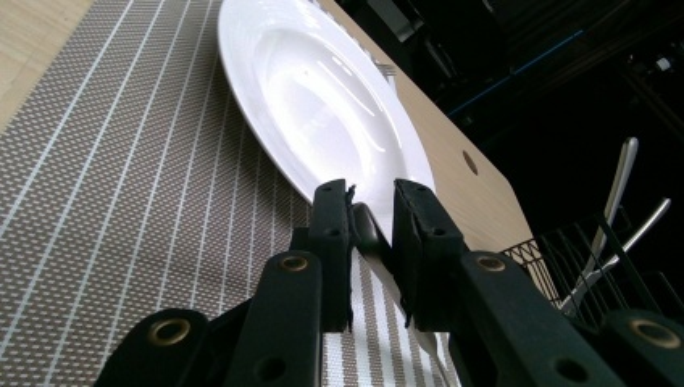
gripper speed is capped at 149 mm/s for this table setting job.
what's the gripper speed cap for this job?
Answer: 149 mm/s
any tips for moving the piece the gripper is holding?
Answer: keep a firm grip on it and move slowly so it doesn't slip or knock into anything nearby.
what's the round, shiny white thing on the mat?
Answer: it's a white plate.
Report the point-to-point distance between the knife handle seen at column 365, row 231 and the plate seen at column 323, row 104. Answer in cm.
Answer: 21.1 cm
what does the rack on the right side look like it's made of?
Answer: it looks like it's made of dark metal wire.
